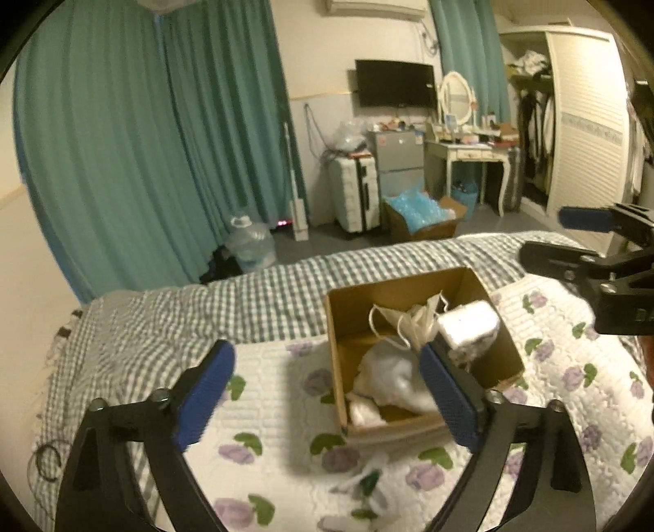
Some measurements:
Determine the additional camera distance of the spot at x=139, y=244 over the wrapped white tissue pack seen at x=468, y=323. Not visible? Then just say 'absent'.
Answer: 79.5 centimetres
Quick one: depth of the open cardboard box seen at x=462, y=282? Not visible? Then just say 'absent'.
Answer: 34.8 centimetres
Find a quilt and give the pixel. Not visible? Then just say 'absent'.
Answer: x=285, y=409
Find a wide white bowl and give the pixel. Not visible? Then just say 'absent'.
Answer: absent
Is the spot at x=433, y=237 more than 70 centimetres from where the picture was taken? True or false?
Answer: True
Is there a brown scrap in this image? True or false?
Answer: False
